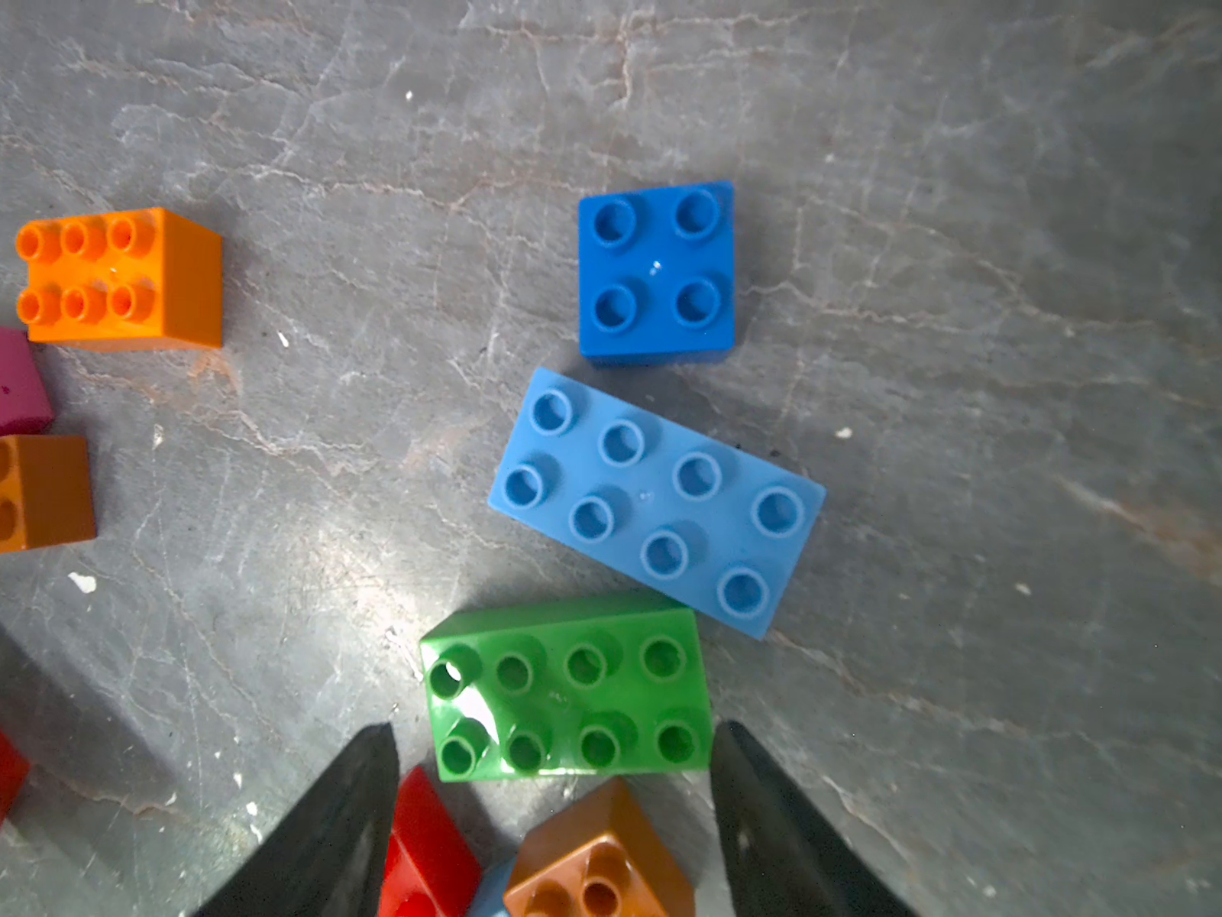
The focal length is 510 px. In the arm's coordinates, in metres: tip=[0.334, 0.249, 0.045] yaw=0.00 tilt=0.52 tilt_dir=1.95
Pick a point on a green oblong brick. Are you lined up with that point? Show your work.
Green oblong brick: pixel (570, 691)
Going straight down, the gripper lands at: (569, 710)
Offset right in the picture ≈ 0.000 m
Offset up in the picture ≈ 0.003 m
Picture right, in the arm's axes = (cos(yaw), sin(yaw)) = (cos(0.00), sin(0.00)) = (1.000, 0.000)
Picture up, in the arm's axes = (-sin(yaw), cos(yaw)) = (0.000, 1.000)
Move = offset right × picture right + offset up × picture up = 0.000 × (1.000, 0.000) + 0.003 × (0.000, 1.000) = (0.000, 0.003) m
Goal = tip + move = (0.334, 0.249) + (0.000, 0.003) = (0.334, 0.252) m
Distance to move = √(0.000² + 0.003²) = 0.003 m
Lined up (within 0.02 m)? 0.003 < 0.02, so yes
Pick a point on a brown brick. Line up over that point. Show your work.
Brown brick: pixel (14, 492)
Going straight down, the gripper lands at: (569, 710)
Offset right in the picture ≈ -0.164 m
Offset up in the picture ≈ 0.040 m
Picture right, in the arm's axes = (cos(yaw), sin(yaw)) = (cos(0.00), sin(0.00)) = (1.000, 0.000)
Picture up, in the arm's axes = (-sin(yaw), cos(yaw)) = (0.000, 1.000)
Move = offset right × picture right + offset up × picture up = -0.164 × (1.000, 0.000) + 0.040 × (0.000, 1.000) = (-0.164, 0.040) m
Goal = tip + move = (0.334, 0.249) + (-0.164, 0.040) = (0.170, 0.289) m
Distance to move = √((-0.164)² + 0.040²) = 0.169 m
Lined up to begin with (within 0.02 m)? 0.169 ≥ 0.02, so no
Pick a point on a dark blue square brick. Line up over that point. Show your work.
Dark blue square brick: pixel (657, 269)
Going straight down, the gripper lands at: (569, 710)
Offset right in the picture ≈ 0.018 m
Offset up in the picture ≈ 0.087 m
Picture right, in the arm's axes = (cos(yaw), sin(yaw)) = (cos(0.00), sin(0.00)) = (1.000, 0.000)
Picture up, in the arm's axes = (-sin(yaw), cos(yaw)) = (0.000, 1.000)
Move = offset right × picture right + offset up × picture up = 0.018 × (1.000, 0.000) + 0.087 × (0.000, 1.000) = (0.018, 0.087) m
Goal = tip + move = (0.334, 0.249) + (0.018, 0.087) = (0.352, 0.336) m
Distance to move = √(0.018² + 0.087²) = 0.089 m
Lined up to begin with (within 0.02 m)? 0.089 ≥ 0.02, so no
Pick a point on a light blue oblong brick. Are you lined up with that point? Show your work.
Light blue oblong brick: pixel (657, 501)
Going straight down, the gripper lands at: (569, 710)
Offset right in the picture ≈ 0.018 m
Offset up in the picture ≈ 0.042 m
Picture right, in the arm's axes = (cos(yaw), sin(yaw)) = (cos(0.00), sin(0.00)) = (1.000, 0.000)
Picture up, in the arm's axes = (-sin(yaw), cos(yaw)) = (0.000, 1.000)
Move = offset right × picture right + offset up × picture up = 0.018 × (1.000, 0.000) + 0.042 × (0.000, 1.000) = (0.018, 0.042) m
Goal = tip + move = (0.334, 0.249) + (0.018, 0.042) = (0.352, 0.291) m
Distance to move = √(0.018² + 0.042²) = 0.046 m
Lined up (within 0.02 m)? 0.046 ≥ 0.02, so no
